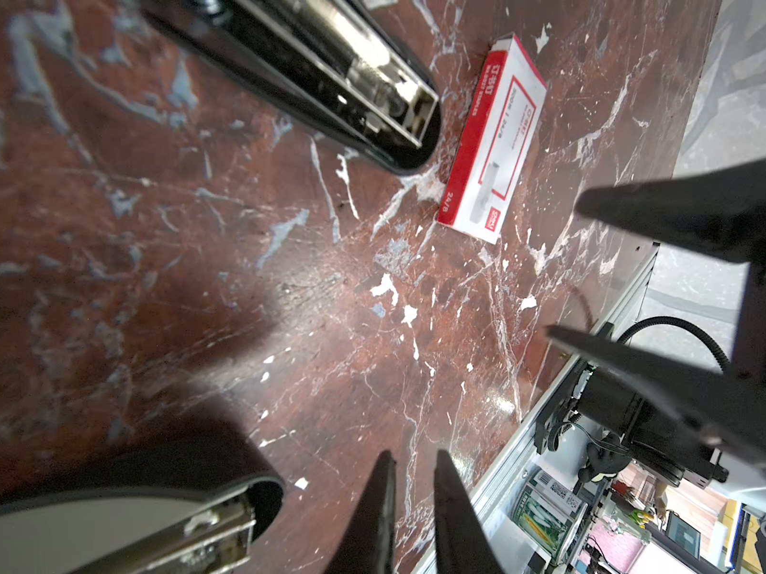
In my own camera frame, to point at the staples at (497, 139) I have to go up.
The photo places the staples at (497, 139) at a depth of 0.142 m.
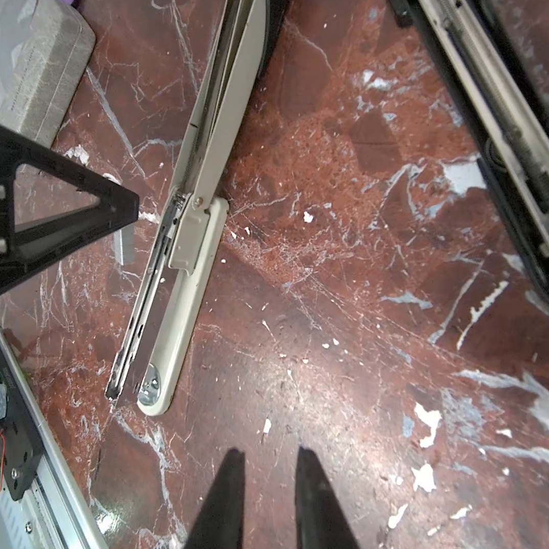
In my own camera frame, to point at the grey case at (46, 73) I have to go up.
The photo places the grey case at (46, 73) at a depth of 0.332 m.
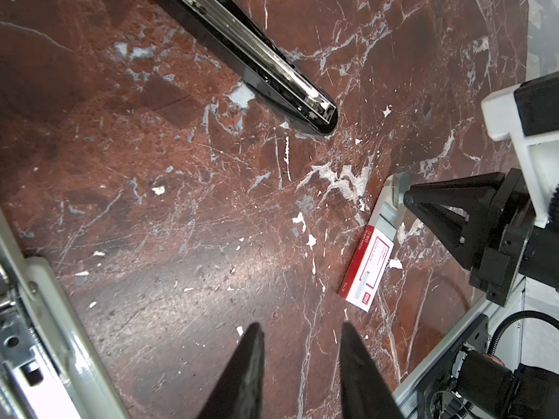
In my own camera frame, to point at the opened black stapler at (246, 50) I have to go up.
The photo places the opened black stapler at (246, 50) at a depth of 0.169 m.
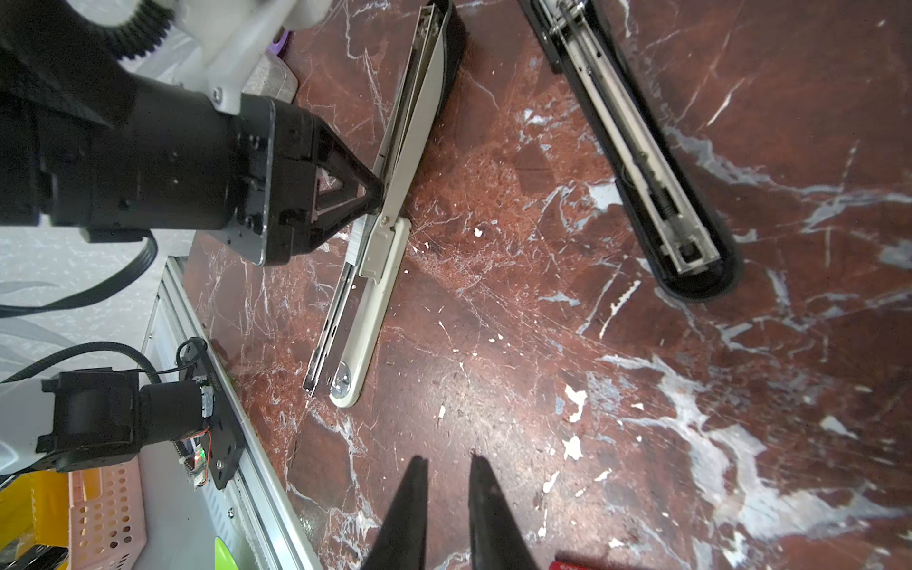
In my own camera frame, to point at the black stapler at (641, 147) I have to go up.
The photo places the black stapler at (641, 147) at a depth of 0.136 m.
